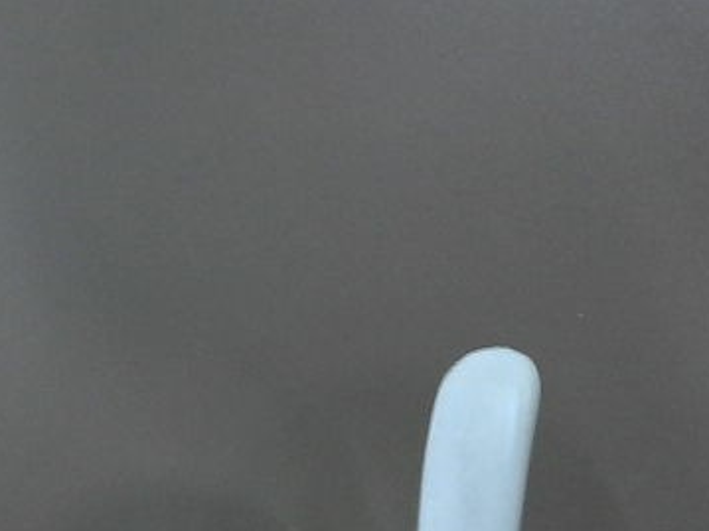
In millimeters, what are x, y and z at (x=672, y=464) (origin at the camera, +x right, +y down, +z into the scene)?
(88, 55, 254)

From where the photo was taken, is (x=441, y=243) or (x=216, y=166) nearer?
(x=441, y=243)

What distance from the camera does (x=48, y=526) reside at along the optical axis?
0.316 metres

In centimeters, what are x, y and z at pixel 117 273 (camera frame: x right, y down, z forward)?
(-8.0, 0.3, 31.1)

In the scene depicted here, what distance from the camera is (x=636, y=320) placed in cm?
25.8

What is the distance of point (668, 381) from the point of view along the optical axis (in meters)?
0.255

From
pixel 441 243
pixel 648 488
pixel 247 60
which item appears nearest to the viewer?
pixel 648 488

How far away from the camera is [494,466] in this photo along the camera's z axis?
5.67 inches

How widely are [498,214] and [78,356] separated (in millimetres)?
151

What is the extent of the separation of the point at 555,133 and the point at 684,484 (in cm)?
10.5

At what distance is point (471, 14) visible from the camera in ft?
0.907

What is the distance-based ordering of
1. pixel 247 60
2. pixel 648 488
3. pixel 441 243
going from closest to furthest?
1. pixel 648 488
2. pixel 441 243
3. pixel 247 60

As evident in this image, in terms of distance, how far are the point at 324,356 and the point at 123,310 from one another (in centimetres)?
7.4

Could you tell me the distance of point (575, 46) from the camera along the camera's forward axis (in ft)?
0.874

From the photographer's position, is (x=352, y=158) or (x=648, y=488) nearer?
(x=648, y=488)

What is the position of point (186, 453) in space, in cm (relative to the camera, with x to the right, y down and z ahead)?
(-5.4, 6.1, 30.1)

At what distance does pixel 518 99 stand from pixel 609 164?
3.3 centimetres

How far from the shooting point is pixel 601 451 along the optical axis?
0.853 feet

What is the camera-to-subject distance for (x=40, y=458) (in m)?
0.318

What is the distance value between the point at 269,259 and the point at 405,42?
8.1 centimetres

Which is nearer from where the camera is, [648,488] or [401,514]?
[648,488]

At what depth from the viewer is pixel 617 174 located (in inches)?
10.29

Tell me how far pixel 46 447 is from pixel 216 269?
0.087 metres
